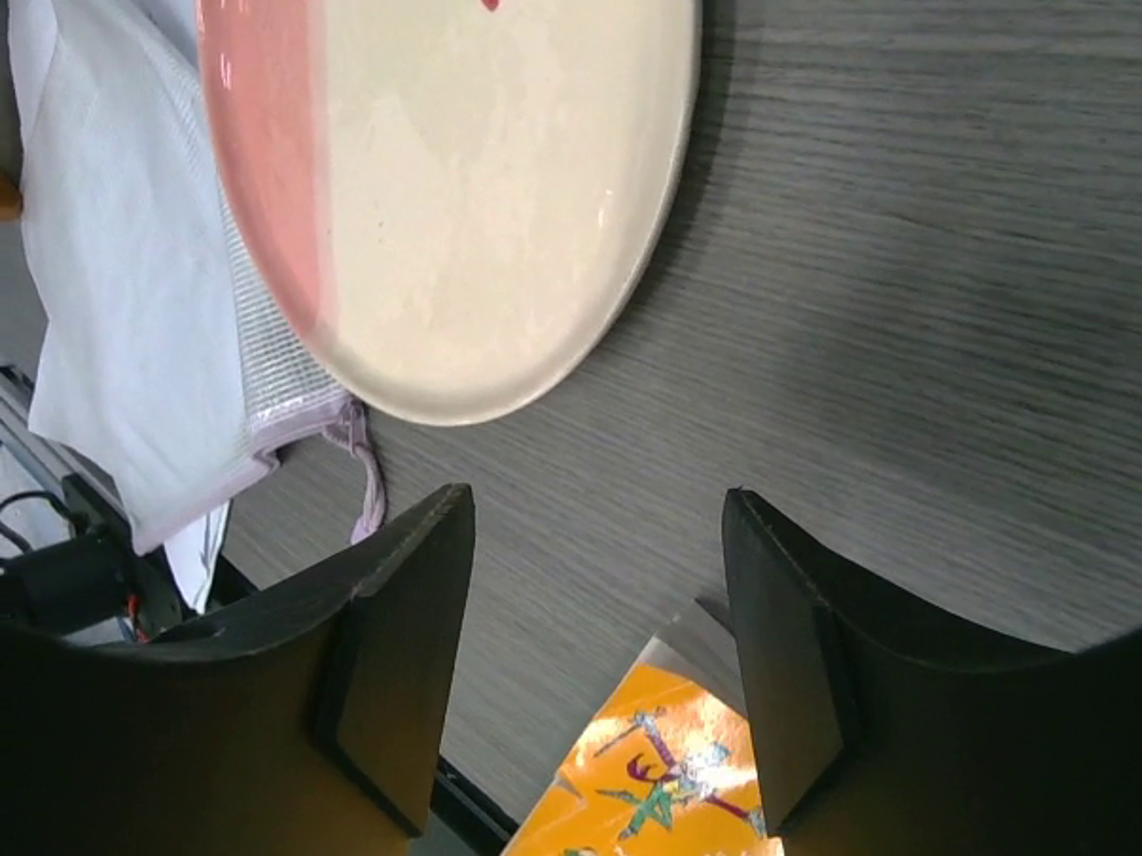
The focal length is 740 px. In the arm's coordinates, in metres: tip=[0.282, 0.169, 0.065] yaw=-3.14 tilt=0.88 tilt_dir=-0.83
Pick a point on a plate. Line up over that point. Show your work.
Plate: at (451, 137)
Where the gripper would land: (723, 447)
Gap right in the image: about -0.085 m
Gap up in the image: about 0.077 m
Image right, in the arm's axes = (cos(yaw), sin(yaw)) = (cos(-3.14), sin(-3.14)) = (-1.000, -0.002)
Image up, in the arm's axes = (-sin(yaw), cos(yaw)) = (0.002, -1.000)
Move = gap right * image right + gap up * image up = -0.085 * (-1.000, -0.002) + 0.077 * (0.002, -1.000) = (0.085, -0.077) m
Target = tip + move = (0.282, 0.169) + (0.085, -0.077) = (0.367, 0.092) m
Distance to move = sqrt(0.085^2 + (-0.077)^2) = 0.115 m
Lined up before the move (within 0.02 m)? 0.115 >= 0.02, so no
